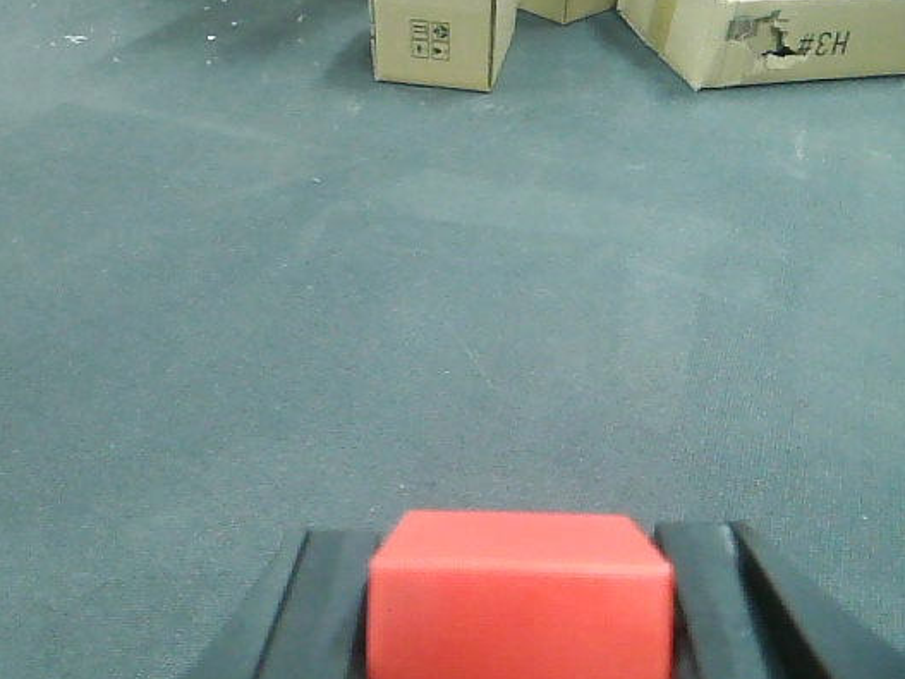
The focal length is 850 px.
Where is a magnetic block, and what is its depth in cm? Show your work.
Location: (519, 638)
Opposite edges: (368, 652), (670, 652)
Size in pixels = 670 - 368 = 302 px
Real size ~ 3.5 cm
Distance from the camera = focal length * real size / size in pixels = 850 * 3.5 / 302 = 9.9 cm
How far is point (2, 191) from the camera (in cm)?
63.0
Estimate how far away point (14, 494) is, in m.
0.417
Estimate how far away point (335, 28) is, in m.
0.899
